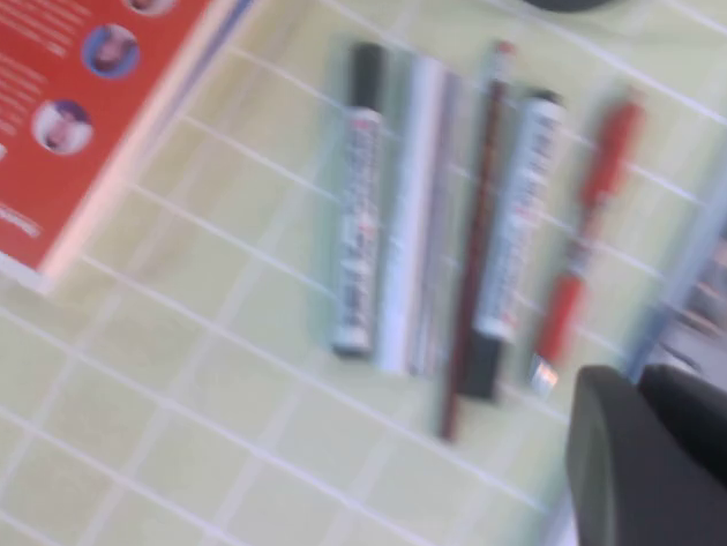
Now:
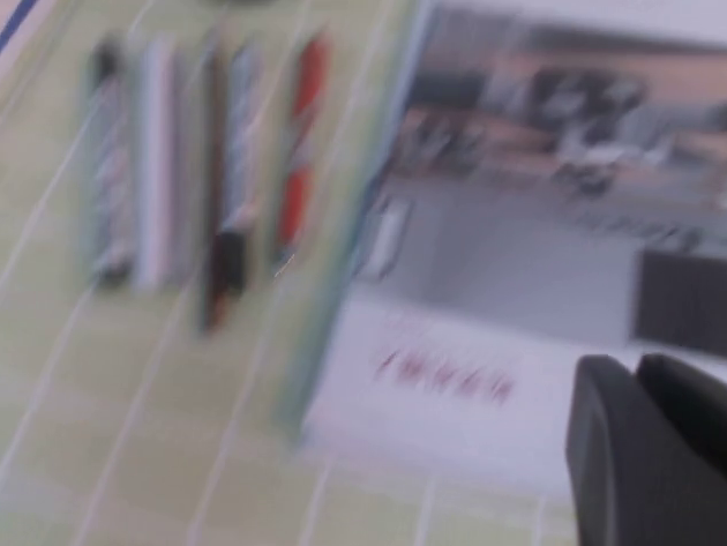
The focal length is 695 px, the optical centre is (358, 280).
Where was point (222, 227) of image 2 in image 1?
[477, 323]
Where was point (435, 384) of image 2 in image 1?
out of view
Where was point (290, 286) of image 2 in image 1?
[539, 412]
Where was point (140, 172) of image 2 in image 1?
[395, 227]
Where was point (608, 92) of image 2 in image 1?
out of view
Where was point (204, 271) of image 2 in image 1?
[449, 371]
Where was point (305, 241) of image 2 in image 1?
[566, 360]
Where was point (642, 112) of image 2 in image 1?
out of view
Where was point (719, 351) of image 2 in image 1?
out of view
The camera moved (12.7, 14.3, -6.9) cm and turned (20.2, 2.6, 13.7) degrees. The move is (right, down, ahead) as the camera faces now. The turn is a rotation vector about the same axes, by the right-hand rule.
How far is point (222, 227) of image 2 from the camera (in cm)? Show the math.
Same point in image 1: (477, 323)
Lens distortion: small
With the camera's turn undone = (477, 323) rotated by (-20.2, -2.6, -13.7) degrees = (491, 552)
Parallax in y = 552 − 227 = 325 px
Pixels from centre = 552 − 280 = 272 px
Depth = (focal length × move down − pixels from centre × move ahead) ÷ parallax = (695 × 14.3 − 272 × (-6.9)) ÷ 325 = (9938.5 − (-1876.8)) ÷ 325 = 11815.3 ÷ 325 = 36.4 cm
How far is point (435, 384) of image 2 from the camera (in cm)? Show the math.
Same point in image 1: out of view, so can't triangulate
Estimated depth ≈ 31.6 cm
